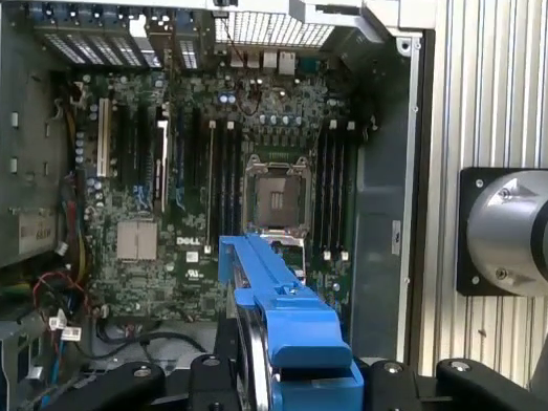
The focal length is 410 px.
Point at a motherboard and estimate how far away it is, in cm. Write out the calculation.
Location: (189, 160)
Endpoints: (84, 193), (352, 193)
Apparent span = 352 − 84 = 268 px
Physical span ≈ 30.7 cm
Depth = focal length × physical span ÷ apparent span = 410 × 30.7 ÷ 268 = 47.0 cm
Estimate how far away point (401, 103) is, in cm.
34.9
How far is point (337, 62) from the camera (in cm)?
44.6
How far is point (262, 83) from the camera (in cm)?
46.5
